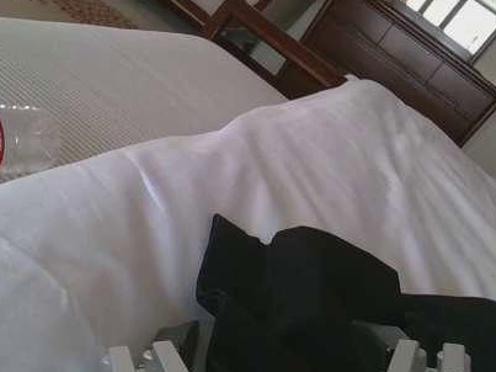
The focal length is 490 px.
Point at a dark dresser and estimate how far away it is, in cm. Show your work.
Pixel: (358, 32)
Endpoints: (323, 7), (483, 122)
Apparent size = sqrt((483 - 323)^2 + (122 - 7)^2) = 197 px
Physical size ≈ 114.5 cm
Depth = focal length * physical size / apparent size = 490 * 114.5 / 197 = 284.8 cm
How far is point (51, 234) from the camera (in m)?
0.183
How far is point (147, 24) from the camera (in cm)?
290.7
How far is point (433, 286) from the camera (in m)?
0.424
